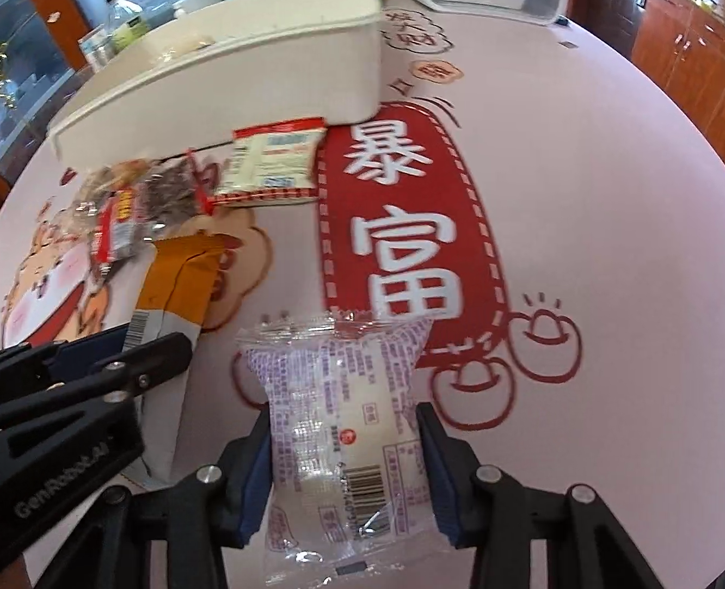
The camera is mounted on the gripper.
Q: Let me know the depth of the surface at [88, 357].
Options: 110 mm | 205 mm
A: 110 mm
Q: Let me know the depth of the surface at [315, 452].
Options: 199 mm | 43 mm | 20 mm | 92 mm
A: 92 mm
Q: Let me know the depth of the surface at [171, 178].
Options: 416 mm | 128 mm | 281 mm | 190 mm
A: 190 mm
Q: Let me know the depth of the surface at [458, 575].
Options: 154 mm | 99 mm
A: 99 mm
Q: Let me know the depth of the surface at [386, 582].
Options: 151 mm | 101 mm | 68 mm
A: 101 mm
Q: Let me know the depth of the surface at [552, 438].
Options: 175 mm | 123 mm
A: 123 mm
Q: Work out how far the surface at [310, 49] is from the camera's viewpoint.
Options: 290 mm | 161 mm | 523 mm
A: 161 mm
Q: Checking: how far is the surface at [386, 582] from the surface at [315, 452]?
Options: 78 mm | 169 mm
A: 78 mm
